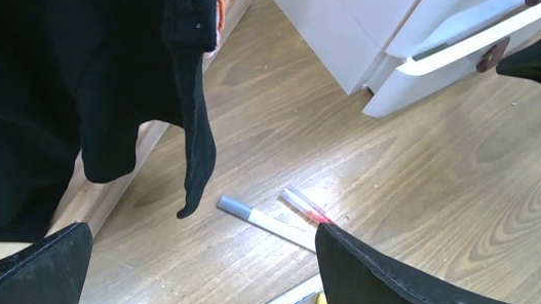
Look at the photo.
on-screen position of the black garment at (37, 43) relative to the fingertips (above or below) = above
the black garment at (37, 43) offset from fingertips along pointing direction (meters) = 0.097
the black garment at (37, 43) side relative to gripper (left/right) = left
